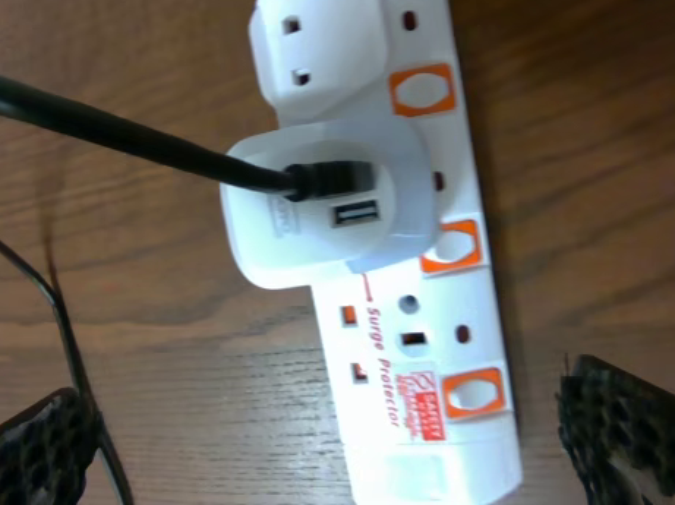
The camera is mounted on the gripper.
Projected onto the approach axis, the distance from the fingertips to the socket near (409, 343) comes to 3 inches.
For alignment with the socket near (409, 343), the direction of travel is right.
